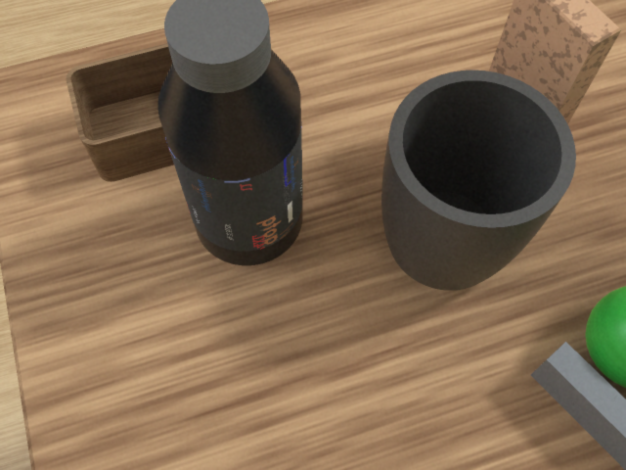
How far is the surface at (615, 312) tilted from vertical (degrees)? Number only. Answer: 40
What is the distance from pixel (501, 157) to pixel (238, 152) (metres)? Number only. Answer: 0.116
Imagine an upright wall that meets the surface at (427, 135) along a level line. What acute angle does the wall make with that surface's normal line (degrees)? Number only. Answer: 87
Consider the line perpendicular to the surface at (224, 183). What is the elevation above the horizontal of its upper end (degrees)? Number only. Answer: 1
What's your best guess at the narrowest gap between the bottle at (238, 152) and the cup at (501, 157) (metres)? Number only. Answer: 0.030
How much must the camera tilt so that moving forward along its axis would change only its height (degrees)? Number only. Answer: 26
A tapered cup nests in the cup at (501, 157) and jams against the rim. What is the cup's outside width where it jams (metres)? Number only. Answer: 0.054
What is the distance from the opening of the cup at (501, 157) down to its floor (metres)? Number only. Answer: 0.070
